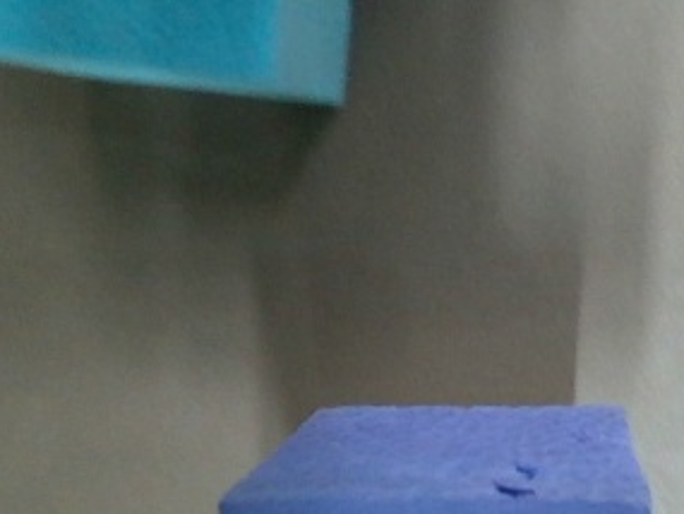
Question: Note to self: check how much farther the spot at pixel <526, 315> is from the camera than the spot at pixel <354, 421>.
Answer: ~44 millimetres

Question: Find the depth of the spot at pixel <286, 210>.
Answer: ~213 millimetres

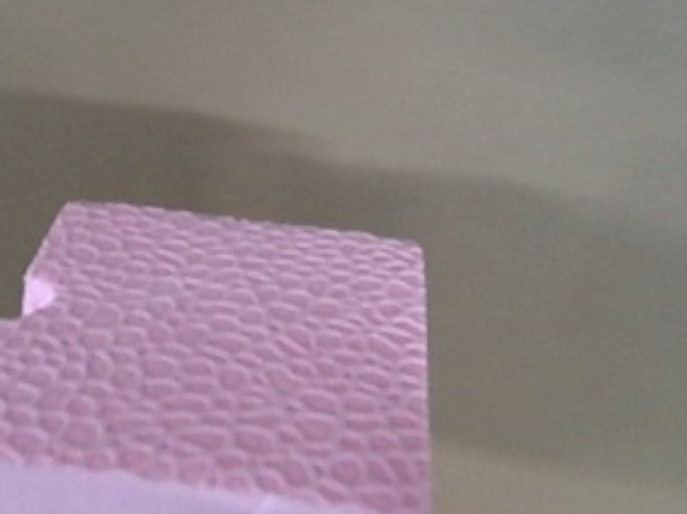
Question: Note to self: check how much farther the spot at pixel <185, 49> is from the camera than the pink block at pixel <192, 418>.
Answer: ~84 millimetres

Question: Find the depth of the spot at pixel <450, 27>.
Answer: ~198 millimetres

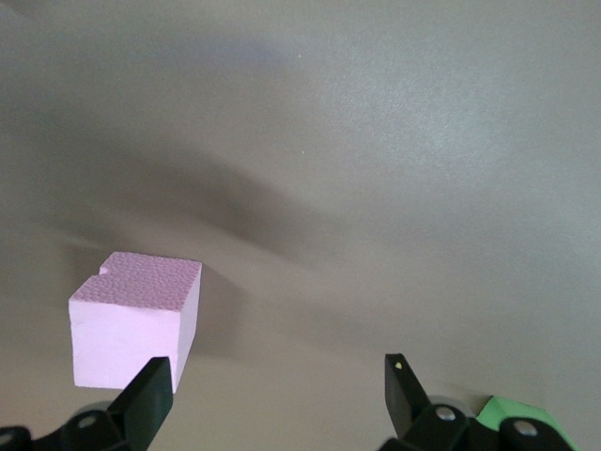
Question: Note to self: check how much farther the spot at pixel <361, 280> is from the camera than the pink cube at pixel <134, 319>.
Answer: ~64 millimetres

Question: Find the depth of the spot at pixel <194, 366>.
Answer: ~284 millimetres

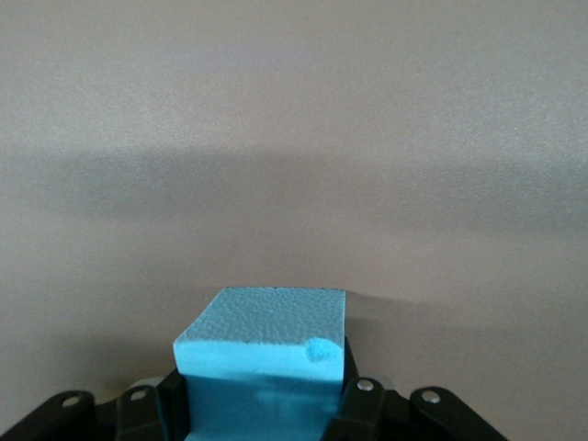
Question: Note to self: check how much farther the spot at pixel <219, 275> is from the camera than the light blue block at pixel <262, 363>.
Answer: ~58 millimetres

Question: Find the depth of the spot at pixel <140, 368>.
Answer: ~189 millimetres

